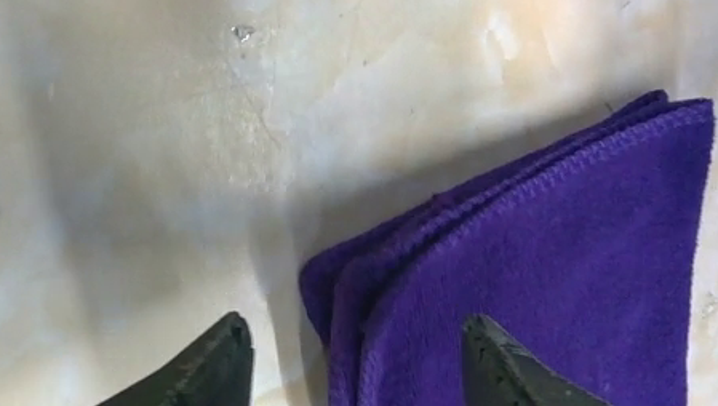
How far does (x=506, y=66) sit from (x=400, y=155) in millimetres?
41

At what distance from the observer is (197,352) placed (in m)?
0.116

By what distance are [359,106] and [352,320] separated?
0.174 ft

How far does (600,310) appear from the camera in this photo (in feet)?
0.736

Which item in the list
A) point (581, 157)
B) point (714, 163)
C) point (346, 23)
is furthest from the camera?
point (714, 163)

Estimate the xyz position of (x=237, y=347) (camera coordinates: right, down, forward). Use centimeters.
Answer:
(-2.2, 2.7, 12.5)

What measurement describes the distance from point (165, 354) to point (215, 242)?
0.096 feet

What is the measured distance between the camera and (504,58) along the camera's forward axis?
0.641ft

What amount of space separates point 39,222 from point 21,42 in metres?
0.036

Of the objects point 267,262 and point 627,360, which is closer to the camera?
point 267,262

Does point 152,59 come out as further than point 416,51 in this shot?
No

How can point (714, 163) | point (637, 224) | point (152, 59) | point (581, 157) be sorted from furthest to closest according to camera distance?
point (714, 163), point (637, 224), point (581, 157), point (152, 59)

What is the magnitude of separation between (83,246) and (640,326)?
186 mm

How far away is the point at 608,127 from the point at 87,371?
0.515 feet

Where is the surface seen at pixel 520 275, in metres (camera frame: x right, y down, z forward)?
(0.046, 0.021, 0.198)

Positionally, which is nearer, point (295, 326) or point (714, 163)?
point (295, 326)

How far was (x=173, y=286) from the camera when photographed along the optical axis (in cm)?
15.9

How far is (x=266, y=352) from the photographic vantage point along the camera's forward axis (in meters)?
0.177

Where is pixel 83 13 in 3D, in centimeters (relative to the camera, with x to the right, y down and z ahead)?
(-5.4, -3.7, 13.6)

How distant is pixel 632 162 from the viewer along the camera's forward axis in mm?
208

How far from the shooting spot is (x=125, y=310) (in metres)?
0.154

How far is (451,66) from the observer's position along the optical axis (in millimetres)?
186

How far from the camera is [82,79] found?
13.9cm
